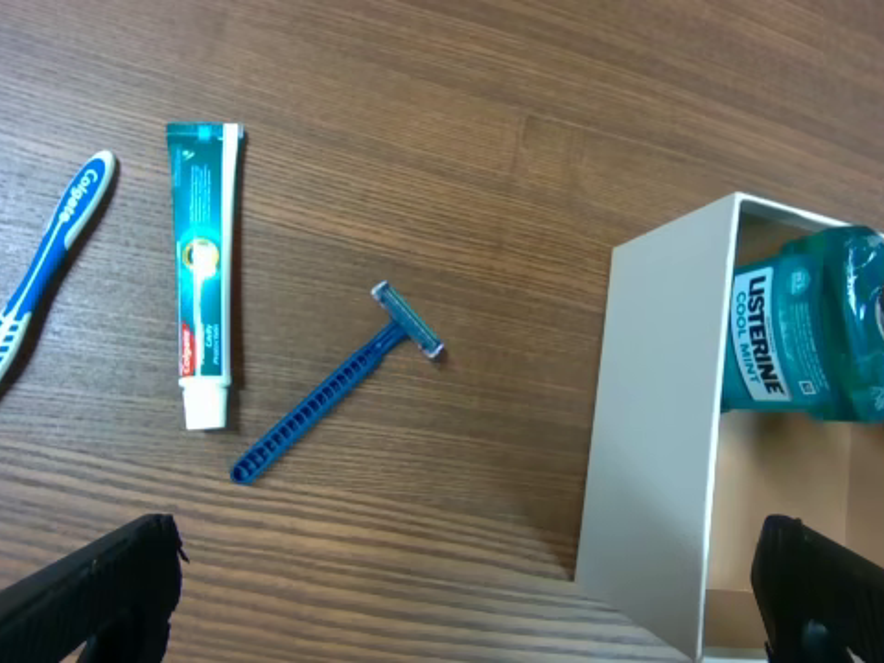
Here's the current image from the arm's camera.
[request] If this image were projected onto a thin screen and watched from in front of the screen, would the bottle located at (840,319) appear to the right or left of the blue razor located at (406,328)?
[reply] right
[request] From the camera's viewpoint, should the blue razor located at (406,328) be moved right or left to close the sideways gap to the bottle located at (840,319)?
[reply] right
[request] If this photo were flipped horizontally, which side would the teal toothpaste tube located at (201,140) be on, left or right?
[reply] right
